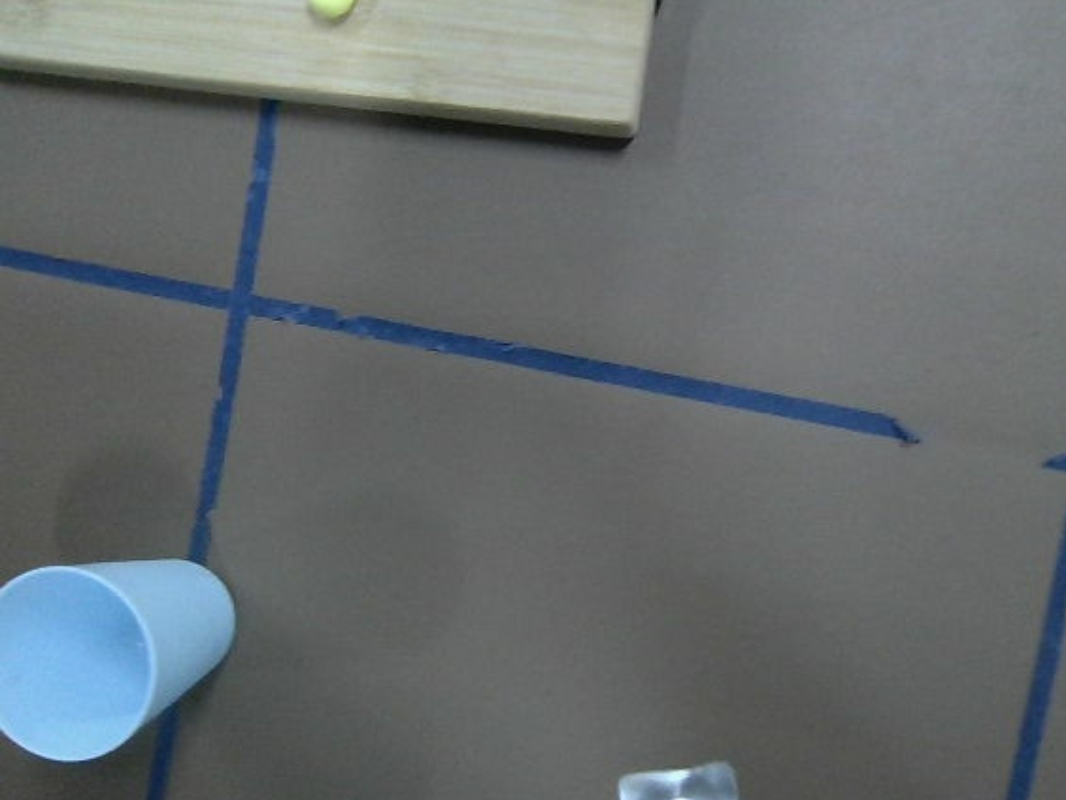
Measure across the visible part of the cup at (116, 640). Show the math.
True size ≈ 7.3 cm
Opposite edges: (116, 563), (116, 746)
Size in pixels = 746 − 563 = 183 px
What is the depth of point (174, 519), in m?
0.424
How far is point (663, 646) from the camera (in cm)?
40.1
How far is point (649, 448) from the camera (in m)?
0.399
